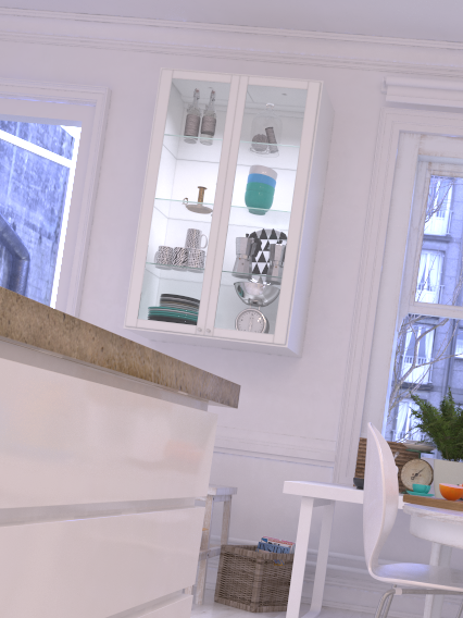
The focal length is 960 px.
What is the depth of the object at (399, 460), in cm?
460.8
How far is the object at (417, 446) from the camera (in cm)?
450.1
